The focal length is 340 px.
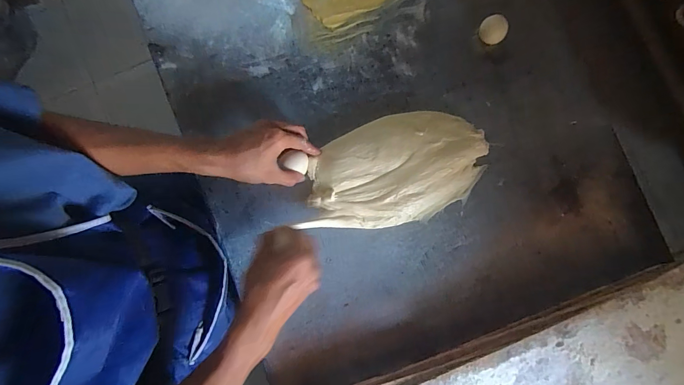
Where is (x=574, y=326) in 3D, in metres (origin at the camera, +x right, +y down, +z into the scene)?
(0.298, 0.171, 0.435)

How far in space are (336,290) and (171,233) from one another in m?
0.242

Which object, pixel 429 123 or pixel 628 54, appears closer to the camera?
pixel 429 123

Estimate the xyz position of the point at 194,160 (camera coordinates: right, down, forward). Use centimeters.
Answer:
(-17.6, -3.8, 40.6)

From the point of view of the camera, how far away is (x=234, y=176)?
1.422 feet

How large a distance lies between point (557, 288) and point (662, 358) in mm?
133

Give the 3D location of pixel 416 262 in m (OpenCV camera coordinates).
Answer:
(0.111, 0.104, 0.508)

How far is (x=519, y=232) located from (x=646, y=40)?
54.50 inches

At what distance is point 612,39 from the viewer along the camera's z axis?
1.419m

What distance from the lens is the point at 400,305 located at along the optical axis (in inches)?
19.67

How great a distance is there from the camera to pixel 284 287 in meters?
0.364

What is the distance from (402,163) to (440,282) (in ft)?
0.606

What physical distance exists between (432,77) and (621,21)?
1.387 metres

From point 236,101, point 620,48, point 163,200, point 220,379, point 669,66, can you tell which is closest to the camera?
point 220,379

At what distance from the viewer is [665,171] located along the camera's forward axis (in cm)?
142.2

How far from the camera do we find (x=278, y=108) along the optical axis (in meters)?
0.530

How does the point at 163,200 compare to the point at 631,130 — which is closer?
the point at 163,200

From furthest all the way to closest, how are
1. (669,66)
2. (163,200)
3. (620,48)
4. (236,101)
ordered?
(620,48) > (669,66) > (236,101) > (163,200)

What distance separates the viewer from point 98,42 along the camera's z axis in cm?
176.3

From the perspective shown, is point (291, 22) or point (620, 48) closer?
point (291, 22)

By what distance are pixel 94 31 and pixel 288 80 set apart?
1815 mm

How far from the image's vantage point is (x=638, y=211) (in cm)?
51.3

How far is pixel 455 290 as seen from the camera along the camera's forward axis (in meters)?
0.501
